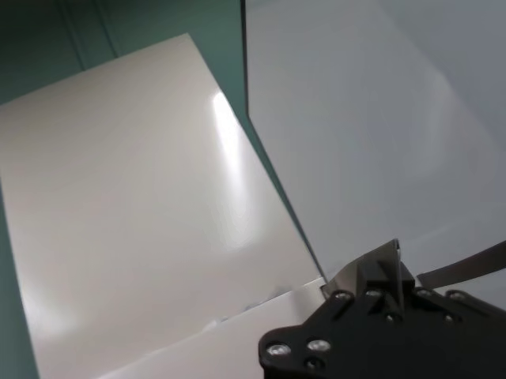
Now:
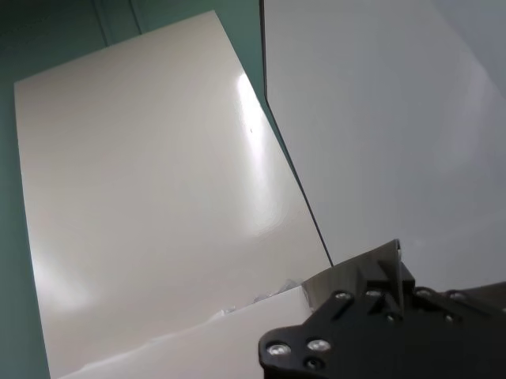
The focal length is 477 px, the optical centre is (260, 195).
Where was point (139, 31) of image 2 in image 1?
[115, 55]
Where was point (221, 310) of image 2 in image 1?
[213, 321]
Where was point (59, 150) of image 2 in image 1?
[41, 174]
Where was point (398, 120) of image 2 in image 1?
[373, 128]
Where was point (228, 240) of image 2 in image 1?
[215, 253]
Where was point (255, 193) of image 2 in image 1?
[239, 205]
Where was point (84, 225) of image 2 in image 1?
[70, 247]
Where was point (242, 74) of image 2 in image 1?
[219, 92]
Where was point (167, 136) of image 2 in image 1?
[148, 155]
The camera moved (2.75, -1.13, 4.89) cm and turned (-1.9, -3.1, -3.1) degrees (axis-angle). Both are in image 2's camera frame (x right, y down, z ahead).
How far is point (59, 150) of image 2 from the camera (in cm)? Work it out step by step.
Same point in image 1: (41, 174)
Lens distortion: small
Without the rotation = (41, 174) rotated by (1.9, 3.1, 3.1) degrees = (73, 148)
Disparity in x = 73 − 59 = 14 px
Pixels from centre = 73 − 260 = -187 px
Depth = (focal length × move right − pixels from centre × move ahead) / disparity = (477 × 2.75 − (-187) × 4.89) / 14 = (1311.75 − (-914.43)) / 14 = 2226.18 / 14 = 159.0 cm
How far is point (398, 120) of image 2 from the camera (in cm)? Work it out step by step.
Same point in image 1: (373, 128)
Lens distortion: small
Without the rotation = (373, 128) rotated by (1.9, 3.1, 3.1) degrees = (405, 118)
Disparity in x = 405 − 398 = 7 px, too small to triangulate
Depth ≈ 72.9 cm
